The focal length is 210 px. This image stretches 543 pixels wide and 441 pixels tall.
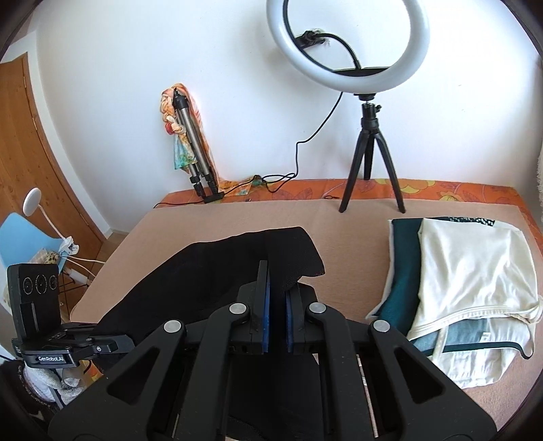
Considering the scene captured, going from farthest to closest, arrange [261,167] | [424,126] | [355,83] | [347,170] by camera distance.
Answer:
[261,167]
[347,170]
[424,126]
[355,83]

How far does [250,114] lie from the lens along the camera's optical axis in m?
0.451

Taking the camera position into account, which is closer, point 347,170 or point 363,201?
point 363,201

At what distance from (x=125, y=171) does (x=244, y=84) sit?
0.728 metres

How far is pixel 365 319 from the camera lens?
22.1cm

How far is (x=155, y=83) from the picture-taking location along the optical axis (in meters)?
0.445

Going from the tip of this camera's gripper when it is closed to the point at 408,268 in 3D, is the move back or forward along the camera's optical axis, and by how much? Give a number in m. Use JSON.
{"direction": "forward", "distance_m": 0.072}

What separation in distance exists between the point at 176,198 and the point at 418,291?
2.385 ft

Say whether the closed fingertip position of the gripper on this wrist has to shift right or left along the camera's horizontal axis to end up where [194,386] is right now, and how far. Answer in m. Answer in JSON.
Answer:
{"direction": "left", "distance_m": 0.022}

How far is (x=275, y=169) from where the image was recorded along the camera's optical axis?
1.759 ft

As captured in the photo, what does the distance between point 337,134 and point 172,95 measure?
16.02 inches

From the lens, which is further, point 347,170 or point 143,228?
point 143,228

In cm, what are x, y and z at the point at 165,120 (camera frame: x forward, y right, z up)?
(42.9, -26.5, 23.0)

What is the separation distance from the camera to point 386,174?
43.5cm

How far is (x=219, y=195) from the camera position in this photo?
0.558 metres

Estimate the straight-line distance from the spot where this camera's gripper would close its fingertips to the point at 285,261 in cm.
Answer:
2.8

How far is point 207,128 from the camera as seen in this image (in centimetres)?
51.2

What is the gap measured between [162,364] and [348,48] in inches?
14.68

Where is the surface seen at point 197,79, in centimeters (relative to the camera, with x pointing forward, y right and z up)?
(41.6, -18.7, 33.3)

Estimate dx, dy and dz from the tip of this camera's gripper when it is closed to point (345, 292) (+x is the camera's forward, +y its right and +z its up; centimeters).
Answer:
(13.4, 9.9, -7.1)

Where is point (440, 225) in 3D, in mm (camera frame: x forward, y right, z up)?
(218, 227, -16)

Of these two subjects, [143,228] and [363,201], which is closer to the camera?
[363,201]

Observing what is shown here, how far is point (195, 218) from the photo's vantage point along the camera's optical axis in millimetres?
524

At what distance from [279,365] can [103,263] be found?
1.696 metres

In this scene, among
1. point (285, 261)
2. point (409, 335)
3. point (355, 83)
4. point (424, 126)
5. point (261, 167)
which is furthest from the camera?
point (261, 167)

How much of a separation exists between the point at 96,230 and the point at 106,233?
4.46 inches

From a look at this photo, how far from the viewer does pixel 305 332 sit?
6.5 centimetres
